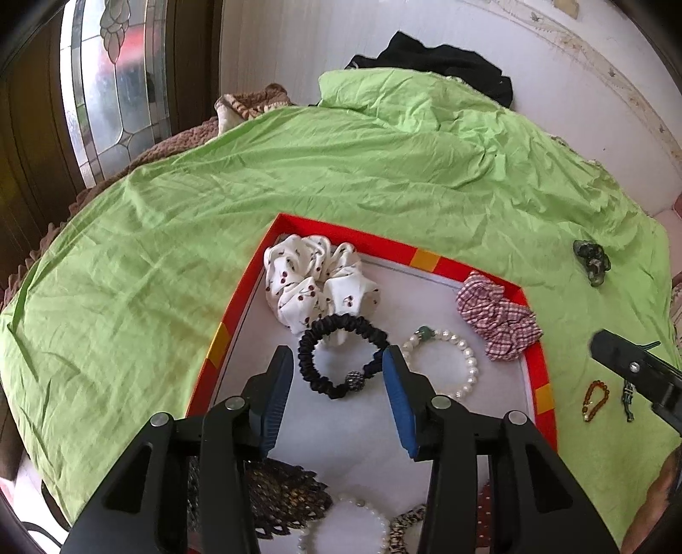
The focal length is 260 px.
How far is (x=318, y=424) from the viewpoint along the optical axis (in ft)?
0.477

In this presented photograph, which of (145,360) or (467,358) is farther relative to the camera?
(467,358)

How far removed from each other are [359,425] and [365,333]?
2.37 inches

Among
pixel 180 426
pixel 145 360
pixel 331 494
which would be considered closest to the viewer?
pixel 180 426

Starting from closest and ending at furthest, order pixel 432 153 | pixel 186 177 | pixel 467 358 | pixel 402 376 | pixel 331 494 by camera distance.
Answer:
1. pixel 402 376
2. pixel 331 494
3. pixel 467 358
4. pixel 186 177
5. pixel 432 153

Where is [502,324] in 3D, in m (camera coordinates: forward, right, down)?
(0.190, 0.138, 0.033)

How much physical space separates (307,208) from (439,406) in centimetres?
24.4

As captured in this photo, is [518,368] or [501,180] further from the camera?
[501,180]

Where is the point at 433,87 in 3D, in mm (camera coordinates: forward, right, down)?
(390, 188, -396)

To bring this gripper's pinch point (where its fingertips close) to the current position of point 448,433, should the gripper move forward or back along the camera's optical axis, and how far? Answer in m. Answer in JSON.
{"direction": "back", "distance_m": 0.071}

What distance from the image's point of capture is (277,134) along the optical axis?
373 millimetres

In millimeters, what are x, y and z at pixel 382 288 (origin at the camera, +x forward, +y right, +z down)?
(224, 38, 2)

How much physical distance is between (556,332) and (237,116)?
2.054ft

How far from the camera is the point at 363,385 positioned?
6.53 inches

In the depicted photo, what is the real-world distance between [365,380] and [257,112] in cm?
51.4

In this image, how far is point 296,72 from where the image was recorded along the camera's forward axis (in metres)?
0.671

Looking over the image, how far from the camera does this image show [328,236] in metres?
0.226

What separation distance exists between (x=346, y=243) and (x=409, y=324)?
0.274 feet

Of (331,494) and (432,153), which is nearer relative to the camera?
(331,494)

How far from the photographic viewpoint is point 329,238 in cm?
22.8

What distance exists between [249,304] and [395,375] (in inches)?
5.09

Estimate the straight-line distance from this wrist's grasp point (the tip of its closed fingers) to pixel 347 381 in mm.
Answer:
38

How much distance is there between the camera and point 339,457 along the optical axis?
0.134 meters

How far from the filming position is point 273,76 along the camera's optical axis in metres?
0.699

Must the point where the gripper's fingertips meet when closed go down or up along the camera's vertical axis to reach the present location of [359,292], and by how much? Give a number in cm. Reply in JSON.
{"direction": "up", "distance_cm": 3.0}

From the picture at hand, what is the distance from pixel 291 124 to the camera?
1.259 ft

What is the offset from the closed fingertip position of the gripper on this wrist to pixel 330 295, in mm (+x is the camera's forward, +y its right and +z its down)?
(38, -6, -28)
